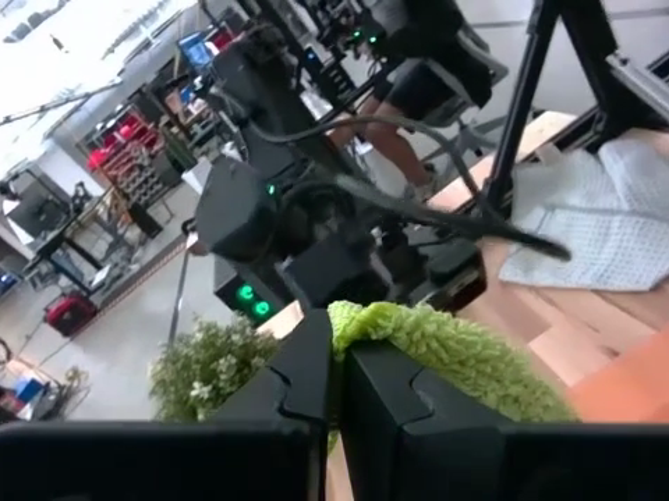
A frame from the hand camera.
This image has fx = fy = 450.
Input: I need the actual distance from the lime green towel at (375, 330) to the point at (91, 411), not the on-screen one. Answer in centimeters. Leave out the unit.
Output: 385.1
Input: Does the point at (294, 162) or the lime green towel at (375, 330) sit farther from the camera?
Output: point at (294, 162)
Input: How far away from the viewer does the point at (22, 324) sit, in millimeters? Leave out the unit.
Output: 4430
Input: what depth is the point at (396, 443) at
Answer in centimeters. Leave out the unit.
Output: 6.2
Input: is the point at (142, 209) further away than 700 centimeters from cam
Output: no
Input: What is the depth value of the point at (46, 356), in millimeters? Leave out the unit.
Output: 4408
